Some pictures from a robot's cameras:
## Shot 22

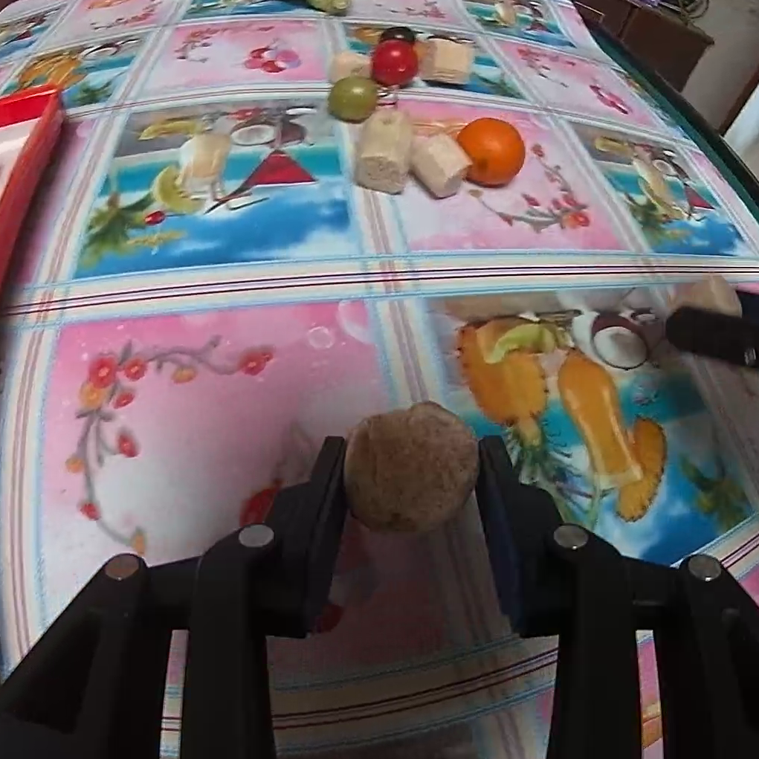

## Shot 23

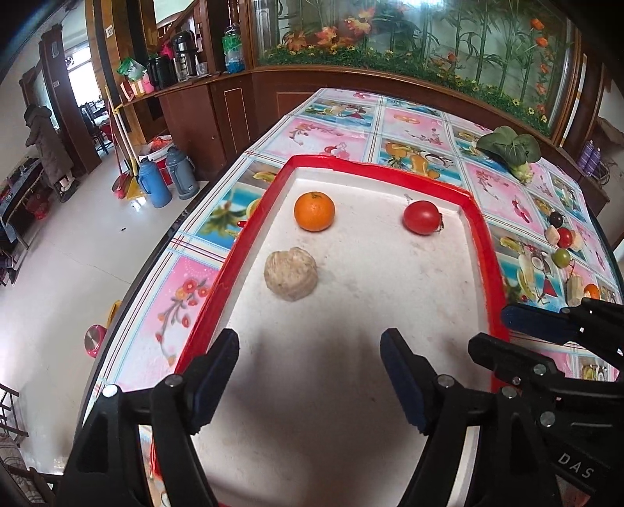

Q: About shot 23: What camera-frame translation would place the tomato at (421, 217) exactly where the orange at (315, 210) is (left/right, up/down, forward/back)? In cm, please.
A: 9.1 centimetres left, 0.3 centimetres up, 0.2 centimetres forward
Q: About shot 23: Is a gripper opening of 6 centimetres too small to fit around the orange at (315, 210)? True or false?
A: false
